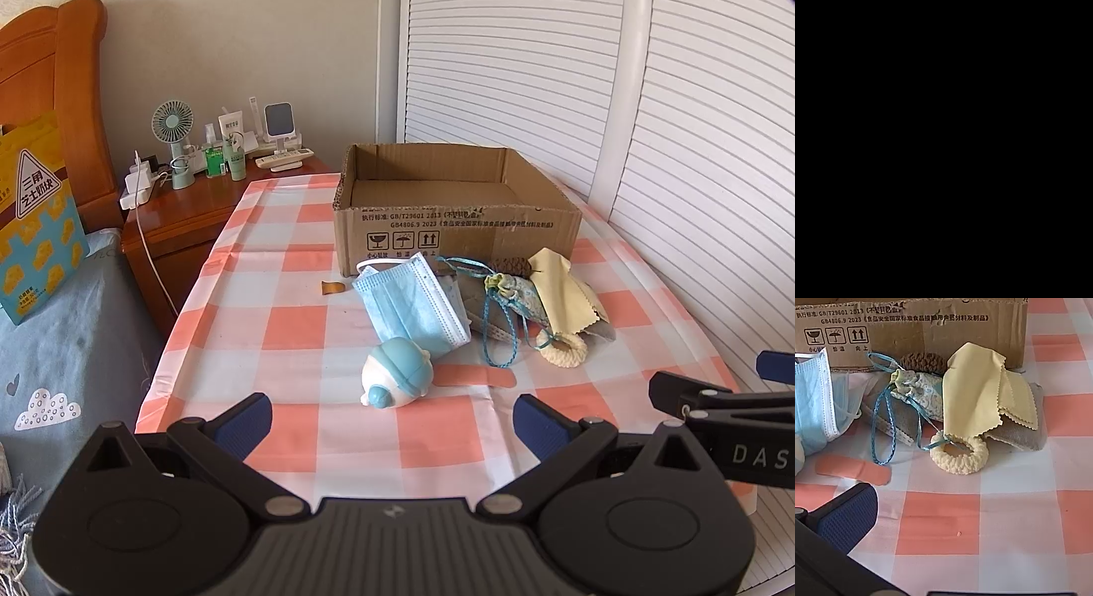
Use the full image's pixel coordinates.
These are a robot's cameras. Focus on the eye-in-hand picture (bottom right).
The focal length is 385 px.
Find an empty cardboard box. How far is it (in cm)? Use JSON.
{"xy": [912, 315], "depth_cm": 34.5}
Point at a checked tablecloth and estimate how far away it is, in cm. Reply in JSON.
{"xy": [1091, 510], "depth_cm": 26.5}
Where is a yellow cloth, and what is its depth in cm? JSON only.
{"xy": [978, 386], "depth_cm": 32.7}
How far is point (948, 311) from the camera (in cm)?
34.4
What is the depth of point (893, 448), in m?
0.29
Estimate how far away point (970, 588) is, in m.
0.22
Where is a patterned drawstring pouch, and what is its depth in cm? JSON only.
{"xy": [920, 390], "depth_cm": 31.4}
